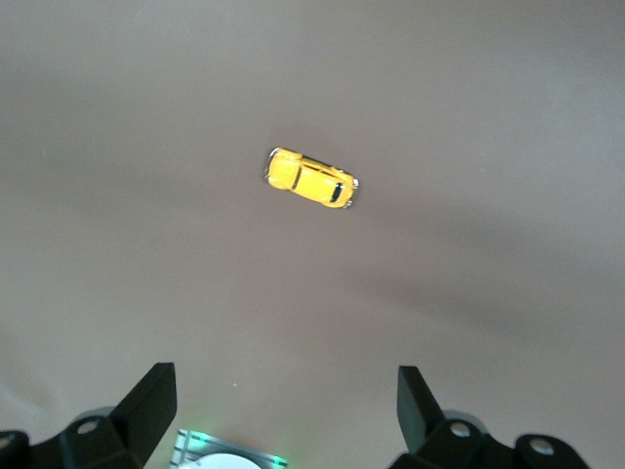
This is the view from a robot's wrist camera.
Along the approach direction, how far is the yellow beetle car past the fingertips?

30 centimeters.

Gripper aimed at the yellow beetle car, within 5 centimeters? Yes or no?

No.

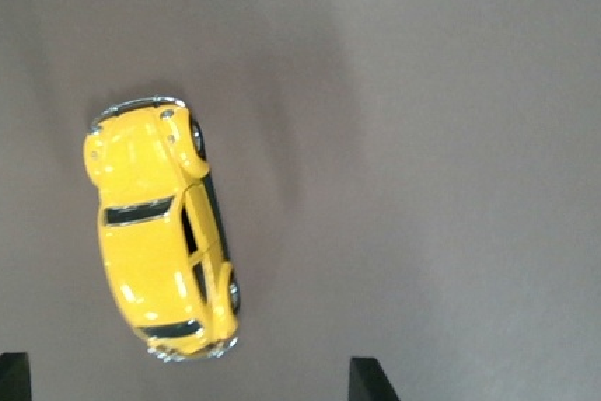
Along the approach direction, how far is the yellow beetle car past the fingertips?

4 centimeters.

